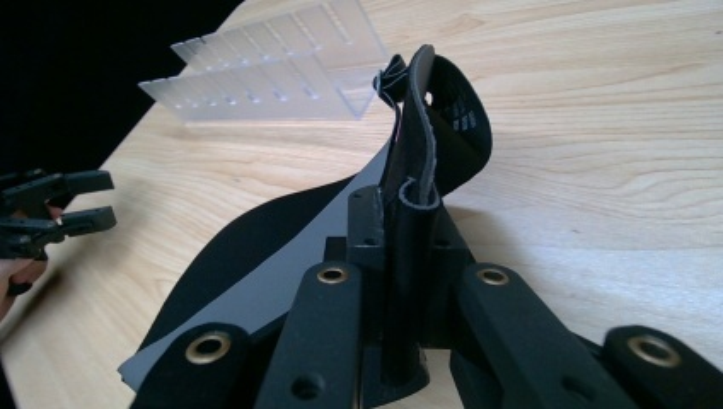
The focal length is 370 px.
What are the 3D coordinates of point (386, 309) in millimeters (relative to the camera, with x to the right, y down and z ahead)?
(6, 23, 81)

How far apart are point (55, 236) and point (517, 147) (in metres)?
0.388

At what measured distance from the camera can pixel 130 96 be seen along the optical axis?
25.34 inches

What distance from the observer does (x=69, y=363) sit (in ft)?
1.024

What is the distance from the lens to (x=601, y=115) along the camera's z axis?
0.635 feet

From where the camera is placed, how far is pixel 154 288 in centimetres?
31.0

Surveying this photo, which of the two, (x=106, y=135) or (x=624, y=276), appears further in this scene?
(x=106, y=135)

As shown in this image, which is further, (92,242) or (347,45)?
(92,242)

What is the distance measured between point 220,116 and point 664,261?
1.297 ft

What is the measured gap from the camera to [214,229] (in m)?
0.312

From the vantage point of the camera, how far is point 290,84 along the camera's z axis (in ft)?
0.946

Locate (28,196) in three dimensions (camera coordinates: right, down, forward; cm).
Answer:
(-32.1, -0.7, 35.5)

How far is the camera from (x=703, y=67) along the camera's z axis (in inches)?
7.12

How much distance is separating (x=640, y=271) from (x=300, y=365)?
0.506ft

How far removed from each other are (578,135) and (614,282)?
0.265 feet

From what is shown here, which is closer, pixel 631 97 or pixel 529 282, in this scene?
pixel 529 282

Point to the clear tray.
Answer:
(275, 63)

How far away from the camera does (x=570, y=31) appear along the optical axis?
9.31 inches
